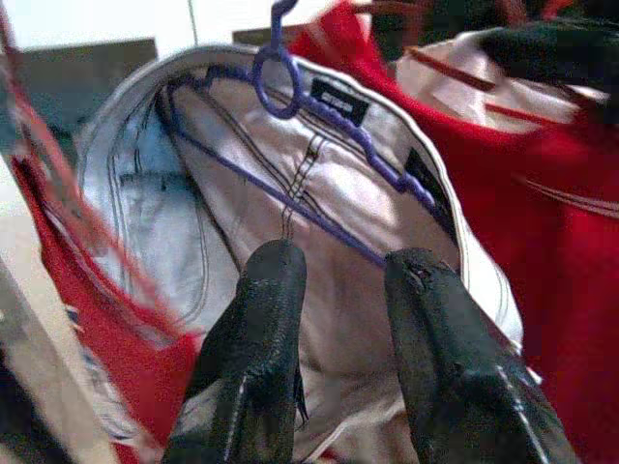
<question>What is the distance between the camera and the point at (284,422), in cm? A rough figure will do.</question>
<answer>I'd estimate 7 centimeters.</answer>
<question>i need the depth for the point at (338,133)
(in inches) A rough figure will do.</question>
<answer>Somewhere near 9 inches.</answer>
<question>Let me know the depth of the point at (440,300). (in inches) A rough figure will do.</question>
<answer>Roughly 3 inches from the viewpoint.</answer>
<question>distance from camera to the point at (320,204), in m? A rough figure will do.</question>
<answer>The point at (320,204) sits about 0.23 meters away.</answer>
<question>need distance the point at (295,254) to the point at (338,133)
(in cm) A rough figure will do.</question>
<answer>About 14 centimeters apart.</answer>
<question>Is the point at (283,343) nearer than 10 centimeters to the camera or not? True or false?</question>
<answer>True.</answer>
